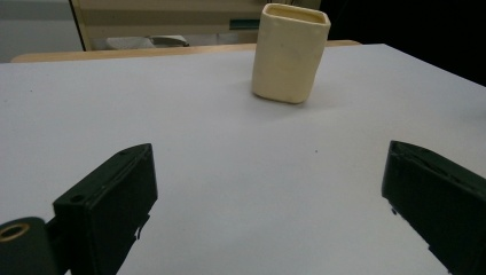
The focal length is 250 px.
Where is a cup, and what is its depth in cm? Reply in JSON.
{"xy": [294, 25], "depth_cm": 28.2}
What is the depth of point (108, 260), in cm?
6.4
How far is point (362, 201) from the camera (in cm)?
22.7
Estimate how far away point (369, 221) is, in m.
0.210
